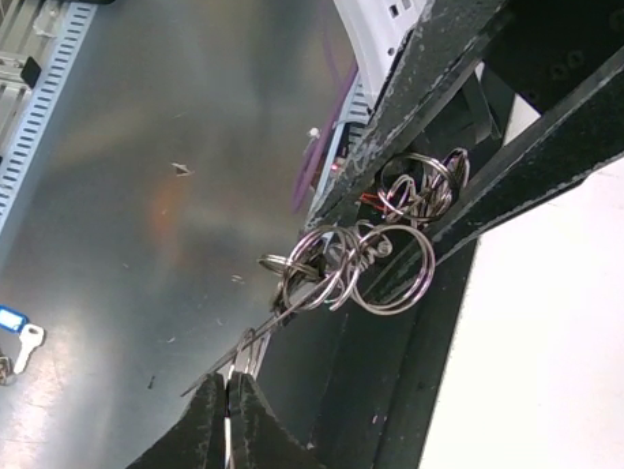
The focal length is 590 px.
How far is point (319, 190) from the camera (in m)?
0.60
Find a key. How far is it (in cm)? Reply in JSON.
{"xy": [33, 336], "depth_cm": 63.0}
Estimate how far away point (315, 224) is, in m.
0.16
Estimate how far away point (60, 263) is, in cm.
64.6
